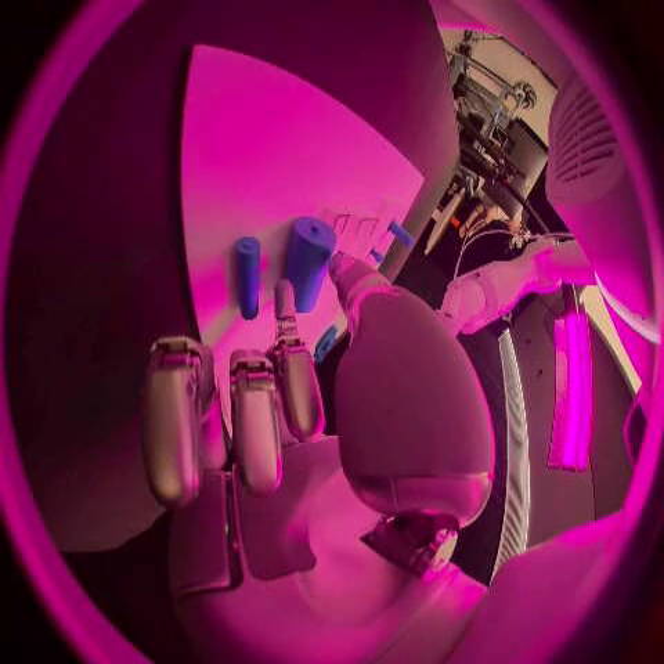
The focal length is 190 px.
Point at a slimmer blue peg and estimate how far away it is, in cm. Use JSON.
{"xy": [248, 275], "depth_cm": 10.4}
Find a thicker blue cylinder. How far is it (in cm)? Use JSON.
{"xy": [309, 262], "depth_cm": 13.1}
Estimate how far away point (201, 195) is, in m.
0.067
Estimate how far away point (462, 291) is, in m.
0.376
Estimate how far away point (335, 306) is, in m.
0.332
